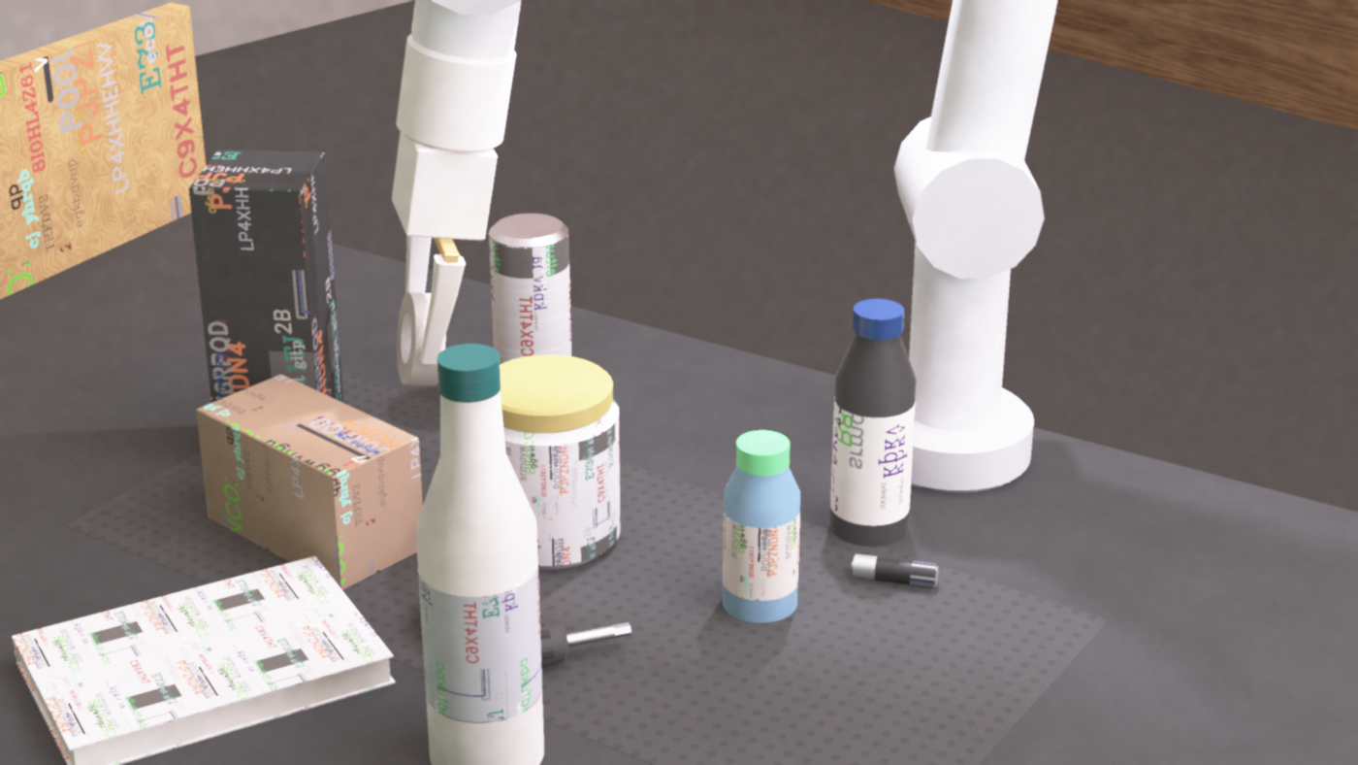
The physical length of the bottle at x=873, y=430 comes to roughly 0.15m.
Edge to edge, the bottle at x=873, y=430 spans 0.05m.
